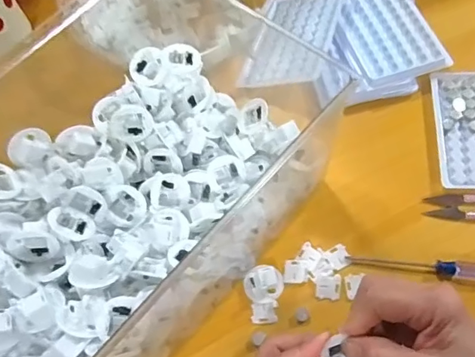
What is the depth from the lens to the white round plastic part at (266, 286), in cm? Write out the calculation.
Edge pixels: (242, 283), (284, 283)
Real size parallel to the image plane ≈ 3.4 cm
Size in pixels = 284 − 242 = 42 px
Focal length ≈ 480 px
Depth = focal length × real size / size in pixels = 480 × 3.4 / 42 = 38.9 cm
